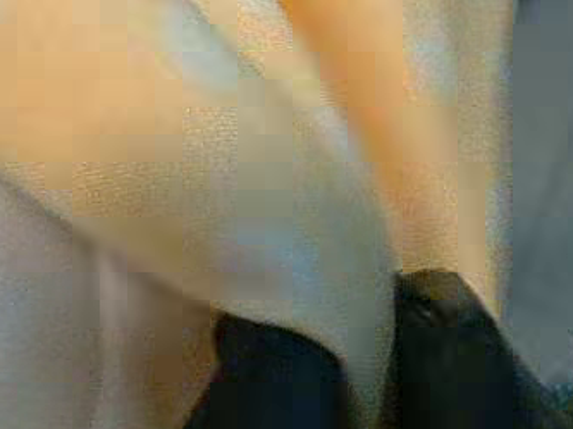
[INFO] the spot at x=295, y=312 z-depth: 6.7cm
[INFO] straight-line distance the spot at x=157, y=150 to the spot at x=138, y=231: 0.9cm
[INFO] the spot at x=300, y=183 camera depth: 6.8cm
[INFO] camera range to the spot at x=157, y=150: 6.6cm
